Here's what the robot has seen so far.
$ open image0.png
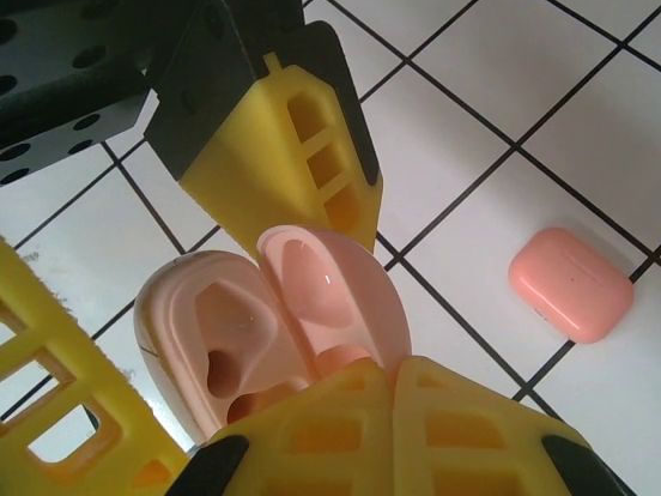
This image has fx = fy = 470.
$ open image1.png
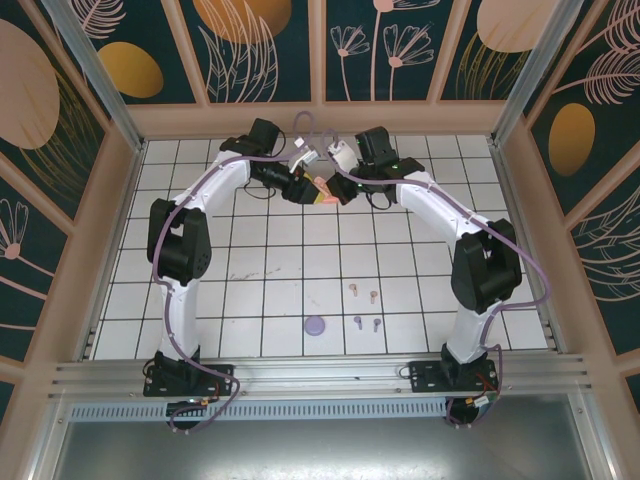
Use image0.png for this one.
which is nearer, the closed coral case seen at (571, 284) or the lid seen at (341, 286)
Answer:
the lid
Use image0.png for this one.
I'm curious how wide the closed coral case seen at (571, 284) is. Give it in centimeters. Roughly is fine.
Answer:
~6 cm
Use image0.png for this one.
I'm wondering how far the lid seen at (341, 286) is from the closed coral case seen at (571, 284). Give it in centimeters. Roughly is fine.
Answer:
~19 cm
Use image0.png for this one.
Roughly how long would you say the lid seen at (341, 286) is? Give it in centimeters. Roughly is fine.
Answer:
~3 cm
